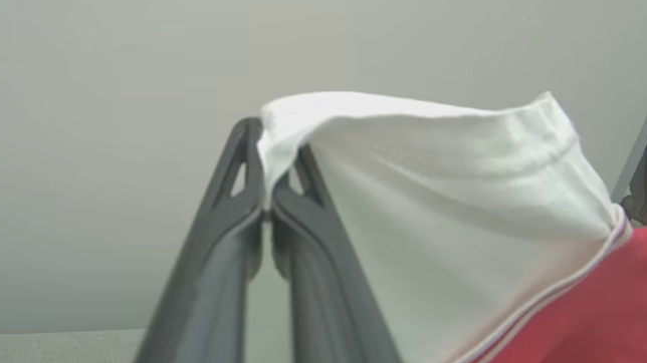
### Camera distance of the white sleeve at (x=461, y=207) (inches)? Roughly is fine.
approximately 5 inches

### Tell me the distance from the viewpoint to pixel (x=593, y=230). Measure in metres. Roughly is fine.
approximately 0.15 metres

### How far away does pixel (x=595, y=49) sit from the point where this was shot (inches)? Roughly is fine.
approximately 30 inches

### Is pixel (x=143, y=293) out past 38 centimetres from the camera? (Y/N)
Y

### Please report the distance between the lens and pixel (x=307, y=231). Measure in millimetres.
approximately 78 millimetres

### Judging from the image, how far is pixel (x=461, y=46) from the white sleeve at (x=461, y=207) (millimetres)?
approximately 615 millimetres

